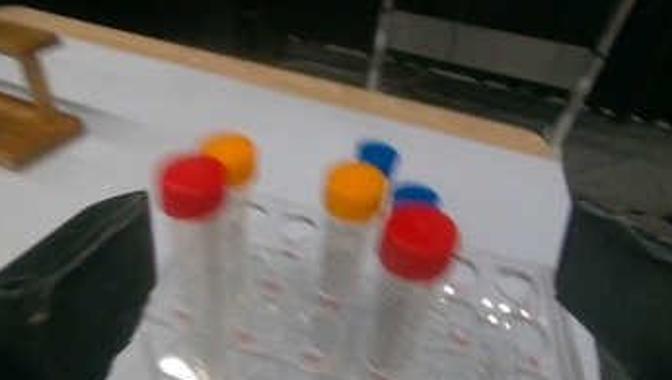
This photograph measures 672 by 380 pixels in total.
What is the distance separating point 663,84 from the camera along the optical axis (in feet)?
6.077

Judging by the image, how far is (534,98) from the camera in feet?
6.746

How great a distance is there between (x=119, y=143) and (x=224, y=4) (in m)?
1.381

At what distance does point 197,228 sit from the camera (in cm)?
12.5

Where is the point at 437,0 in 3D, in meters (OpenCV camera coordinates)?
(0.428, -0.804, 1.813)

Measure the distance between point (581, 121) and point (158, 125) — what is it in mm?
2018

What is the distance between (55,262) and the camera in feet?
0.194

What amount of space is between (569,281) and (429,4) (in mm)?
1956

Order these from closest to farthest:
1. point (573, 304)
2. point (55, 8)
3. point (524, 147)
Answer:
point (573, 304) → point (524, 147) → point (55, 8)

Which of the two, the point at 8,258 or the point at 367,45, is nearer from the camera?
the point at 8,258

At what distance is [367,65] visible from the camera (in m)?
2.148

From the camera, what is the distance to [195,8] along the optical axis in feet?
4.992

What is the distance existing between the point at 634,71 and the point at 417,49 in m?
0.951

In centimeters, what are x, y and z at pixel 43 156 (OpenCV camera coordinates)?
(-23.0, -2.6, 31.8)

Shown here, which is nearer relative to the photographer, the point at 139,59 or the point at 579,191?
the point at 139,59

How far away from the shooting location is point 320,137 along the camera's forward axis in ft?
1.278

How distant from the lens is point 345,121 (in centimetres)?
41.9
